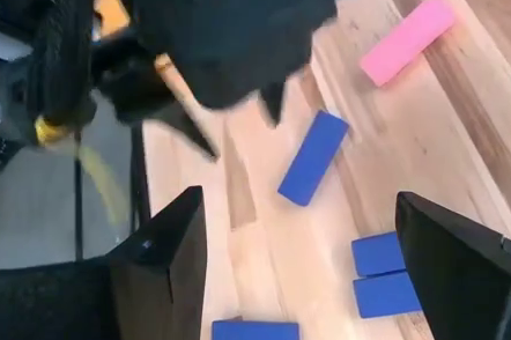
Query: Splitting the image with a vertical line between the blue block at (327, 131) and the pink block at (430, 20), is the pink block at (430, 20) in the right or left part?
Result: right
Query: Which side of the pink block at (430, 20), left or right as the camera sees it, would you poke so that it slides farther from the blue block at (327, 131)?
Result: left
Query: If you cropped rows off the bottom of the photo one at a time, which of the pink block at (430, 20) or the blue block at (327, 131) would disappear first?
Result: the blue block
